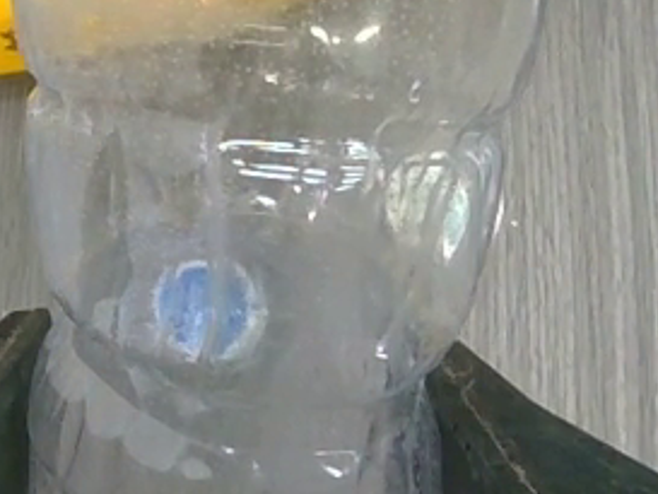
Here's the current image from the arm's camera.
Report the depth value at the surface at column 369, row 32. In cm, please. 8.5 centimeters, roughly.
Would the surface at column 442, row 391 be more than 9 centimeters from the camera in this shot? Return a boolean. True
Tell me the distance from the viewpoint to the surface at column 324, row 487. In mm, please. Maybe 97 millimeters.
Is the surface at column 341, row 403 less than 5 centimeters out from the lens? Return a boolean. False
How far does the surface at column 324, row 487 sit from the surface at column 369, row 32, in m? Somewhere around 0.041 meters.
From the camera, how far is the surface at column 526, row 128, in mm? I'd estimate 305 millimeters.
